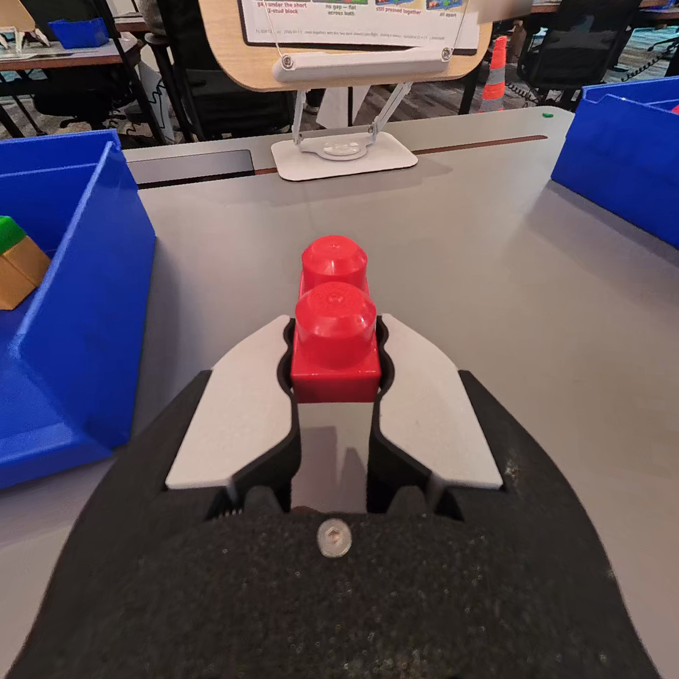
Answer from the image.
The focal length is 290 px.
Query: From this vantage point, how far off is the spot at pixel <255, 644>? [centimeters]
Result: approx. 3.8 centimeters
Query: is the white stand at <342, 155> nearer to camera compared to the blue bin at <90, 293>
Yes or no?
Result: no
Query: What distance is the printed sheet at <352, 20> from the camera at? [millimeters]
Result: approx. 321 millimeters
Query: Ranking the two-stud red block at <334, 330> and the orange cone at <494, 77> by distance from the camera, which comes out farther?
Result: the orange cone
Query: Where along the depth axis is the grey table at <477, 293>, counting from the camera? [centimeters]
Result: approx. 27.5 centimeters
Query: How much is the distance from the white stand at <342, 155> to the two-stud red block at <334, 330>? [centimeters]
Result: approx. 48.1 centimeters
